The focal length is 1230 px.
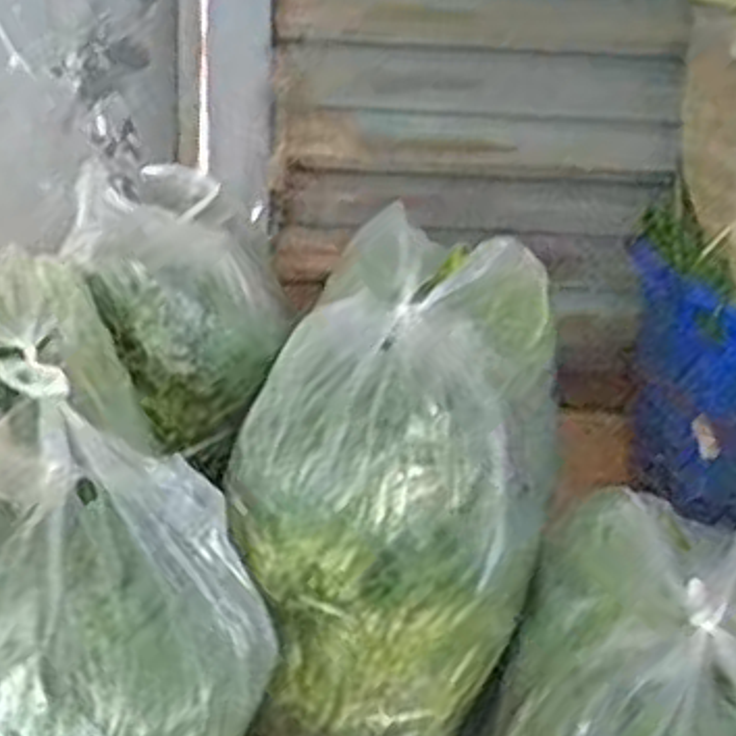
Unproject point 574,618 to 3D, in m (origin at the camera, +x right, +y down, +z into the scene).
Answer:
(0.173, 0.210, 1.024)

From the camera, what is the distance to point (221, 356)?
1.136 meters

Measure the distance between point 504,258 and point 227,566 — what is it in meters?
0.438

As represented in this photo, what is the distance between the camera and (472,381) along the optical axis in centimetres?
100.8

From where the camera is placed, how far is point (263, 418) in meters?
0.962

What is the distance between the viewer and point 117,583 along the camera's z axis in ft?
2.666

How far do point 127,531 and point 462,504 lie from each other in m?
0.241

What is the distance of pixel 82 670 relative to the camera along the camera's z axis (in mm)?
764

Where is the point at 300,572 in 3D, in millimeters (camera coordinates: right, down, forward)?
(-50, 151, 908)

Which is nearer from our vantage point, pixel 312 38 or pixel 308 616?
pixel 308 616

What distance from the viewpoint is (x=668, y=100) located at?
1603 mm

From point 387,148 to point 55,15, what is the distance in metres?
0.505

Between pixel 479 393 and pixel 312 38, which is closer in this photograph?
pixel 479 393

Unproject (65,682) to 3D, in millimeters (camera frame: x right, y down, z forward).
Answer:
(-184, 191, 756)

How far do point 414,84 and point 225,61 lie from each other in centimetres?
27.4

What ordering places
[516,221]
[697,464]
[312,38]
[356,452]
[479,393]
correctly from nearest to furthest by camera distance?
[356,452]
[479,393]
[697,464]
[312,38]
[516,221]

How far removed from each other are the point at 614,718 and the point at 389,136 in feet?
3.810

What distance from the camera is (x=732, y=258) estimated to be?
141.9cm

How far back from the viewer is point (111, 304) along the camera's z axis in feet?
3.719

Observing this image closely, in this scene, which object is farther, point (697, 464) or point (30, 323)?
point (697, 464)

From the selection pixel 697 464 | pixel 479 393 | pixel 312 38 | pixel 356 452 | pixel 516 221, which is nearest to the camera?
pixel 356 452

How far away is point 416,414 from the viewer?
0.925 metres

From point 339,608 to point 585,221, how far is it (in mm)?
1012
